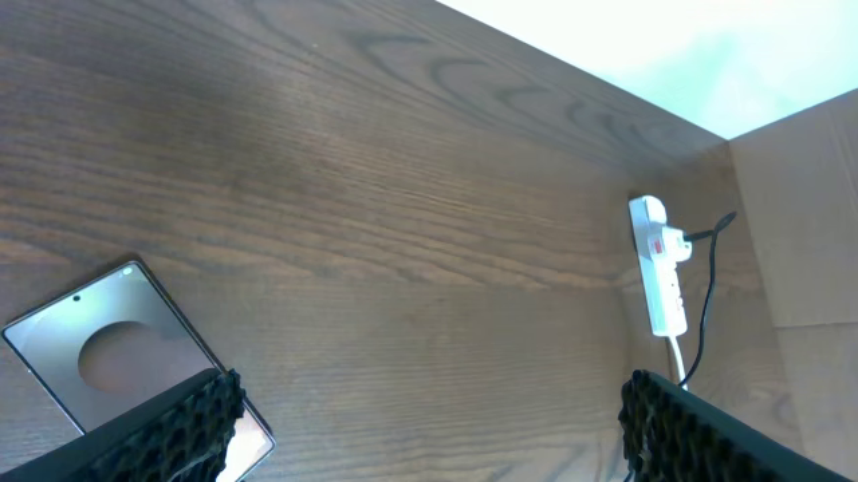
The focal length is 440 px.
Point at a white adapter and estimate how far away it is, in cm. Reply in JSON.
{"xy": [662, 245], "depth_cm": 59.9}
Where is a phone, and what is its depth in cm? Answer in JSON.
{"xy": [109, 346], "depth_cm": 27.2}
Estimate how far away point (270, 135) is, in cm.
37.2
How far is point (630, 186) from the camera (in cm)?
68.1
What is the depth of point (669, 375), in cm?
61.8
